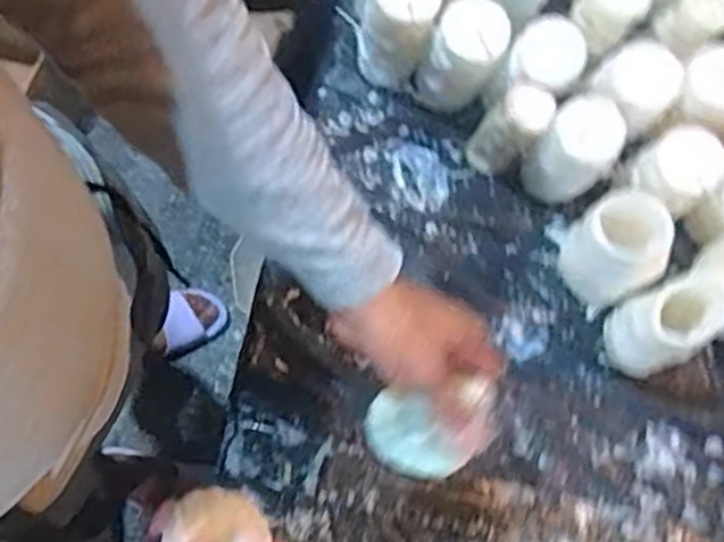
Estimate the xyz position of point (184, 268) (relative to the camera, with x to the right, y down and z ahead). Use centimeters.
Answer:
(-32.6, -0.4, 135.0)

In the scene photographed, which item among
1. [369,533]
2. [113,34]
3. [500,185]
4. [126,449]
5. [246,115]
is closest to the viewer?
[113,34]

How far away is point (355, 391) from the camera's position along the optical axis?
2.178 ft

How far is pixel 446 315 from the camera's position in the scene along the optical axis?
1.567 feet

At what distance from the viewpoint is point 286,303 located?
679 mm

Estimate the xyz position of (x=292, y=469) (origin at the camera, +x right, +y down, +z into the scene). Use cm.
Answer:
(-6.1, 17.4, 64.1)

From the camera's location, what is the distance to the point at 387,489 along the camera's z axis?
2.123ft

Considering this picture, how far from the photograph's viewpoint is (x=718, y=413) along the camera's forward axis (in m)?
0.696

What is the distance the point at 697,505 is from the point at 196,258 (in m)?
0.940

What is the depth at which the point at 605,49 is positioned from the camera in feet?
2.326

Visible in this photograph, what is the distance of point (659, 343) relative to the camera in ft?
2.020

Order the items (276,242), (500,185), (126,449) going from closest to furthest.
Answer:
(276,242) → (500,185) → (126,449)

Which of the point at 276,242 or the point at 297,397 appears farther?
the point at 297,397

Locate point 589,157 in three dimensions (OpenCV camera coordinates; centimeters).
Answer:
(18.9, -9.4, 64.6)

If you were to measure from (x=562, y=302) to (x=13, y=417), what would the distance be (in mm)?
523

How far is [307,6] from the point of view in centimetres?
99.6

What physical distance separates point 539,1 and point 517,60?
8.2 cm

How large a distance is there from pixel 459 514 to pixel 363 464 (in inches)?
3.71

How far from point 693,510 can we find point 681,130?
1.085 feet

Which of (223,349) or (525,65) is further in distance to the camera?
(223,349)

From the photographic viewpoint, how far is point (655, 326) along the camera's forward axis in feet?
2.026

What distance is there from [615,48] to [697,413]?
1.097 ft
